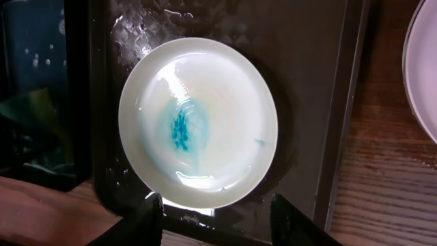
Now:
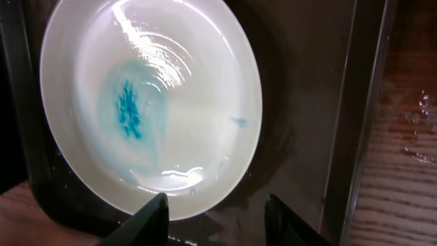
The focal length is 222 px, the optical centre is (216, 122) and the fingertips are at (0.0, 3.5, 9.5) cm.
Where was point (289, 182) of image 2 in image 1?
[292, 184]
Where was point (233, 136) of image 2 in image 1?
[255, 152]
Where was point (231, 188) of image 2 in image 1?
[251, 188]
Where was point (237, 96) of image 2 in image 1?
[260, 125]
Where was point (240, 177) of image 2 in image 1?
[259, 181]
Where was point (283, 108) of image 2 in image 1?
[290, 135]
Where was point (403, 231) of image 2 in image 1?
[367, 220]
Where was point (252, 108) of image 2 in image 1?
[270, 134]
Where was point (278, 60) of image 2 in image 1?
[288, 103]
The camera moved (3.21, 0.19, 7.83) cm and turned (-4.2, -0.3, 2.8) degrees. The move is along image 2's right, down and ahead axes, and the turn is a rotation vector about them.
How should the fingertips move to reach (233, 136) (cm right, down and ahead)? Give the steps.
Match in image 1: (255, 152)
Lens distortion: small
Without the rotation = (255, 152) rotated by (4.2, 0.3, -2.8) degrees = (257, 134)
Disparity in x = 257 - 233 = 24 px
Pixels from centre = 257 - 216 = 41 px
Depth = (focal length × move right - pixels from centre × move ahead) / disparity = (222 × 3.21 - 41 × 7.83) / 24 = (712.62 - 321.03) / 24 = 391.59 / 24 = 16.3 cm
Right of the camera = (x - centre x) × depth / focal length = (233 - 216) × 16.3 / 222 = 1.2 cm
Down from the camera = (y - centre y) × depth / focal length = (136 - 122) × 16.3 / 222 = 1.0 cm
Offset = (right, down, depth) - fingertips = (1.2, 1.0, 16.3) - (0.0, 3.5, 9.5) = (1.2, -2.5, 6.8) cm
Between the fingers? no
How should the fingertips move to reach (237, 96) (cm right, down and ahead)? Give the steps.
Match in image 1: (260, 125)
Lens distortion: small
Without the rotation = (260, 125) rotated by (4.2, 0.3, -2.8) degrees = (261, 107)
Disparity in x = 261 - 237 = 24 px
Pixels from centre = 261 - 216 = 45 px
Depth = (focal length × move right - pixels from centre × move ahead) / disparity = (222 × 3.21 - 45 × 7.83) / 24 = (712.62 - 352.35) / 24 = 360.27 / 24 = 15.0 cm
Right of the camera = (x - centre x) × depth / focal length = (237 - 216) × 15.0 / 222 = 1.4 cm
Down from the camera = (y - centre y) × depth / focal length = (96 - 122) × 15.0 / 222 = -1.8 cm
Offset = (right, down, depth) - fingertips = (1.4, -1.8, 15.0) - (0.0, 3.5, 9.5) = (1.4, -5.3, 5.5) cm
Between the fingers? no
